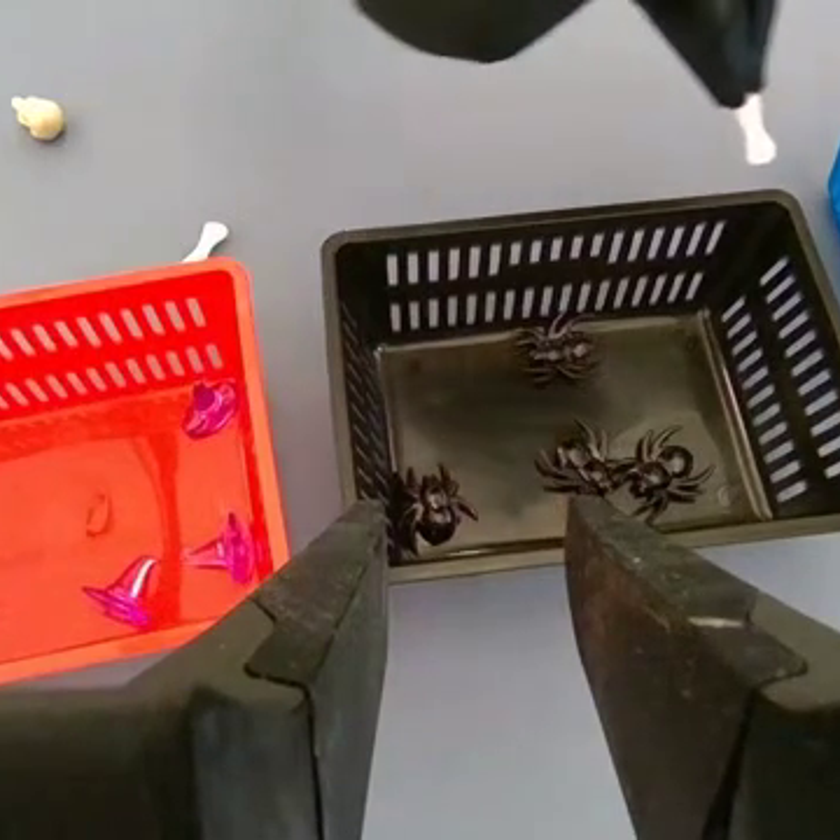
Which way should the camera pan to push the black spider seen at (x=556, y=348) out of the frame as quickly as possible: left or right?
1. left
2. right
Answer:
1
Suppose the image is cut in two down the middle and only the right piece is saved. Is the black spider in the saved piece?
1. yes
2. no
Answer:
1
